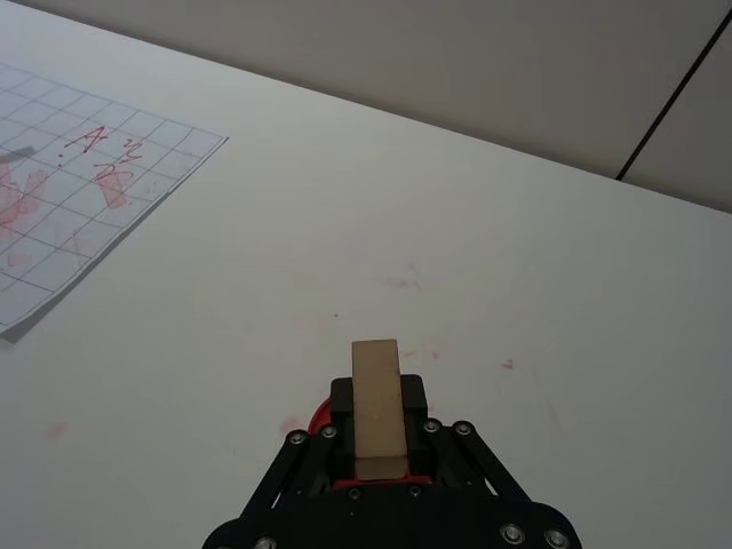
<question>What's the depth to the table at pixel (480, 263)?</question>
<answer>30.9 centimeters.</answer>
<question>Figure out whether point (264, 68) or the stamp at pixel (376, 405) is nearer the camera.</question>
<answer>The stamp at pixel (376, 405), it seems.</answer>
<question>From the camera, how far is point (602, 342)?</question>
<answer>28.3 centimeters or so.</answer>
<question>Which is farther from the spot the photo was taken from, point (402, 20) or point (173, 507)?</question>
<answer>The more distant is point (402, 20).</answer>
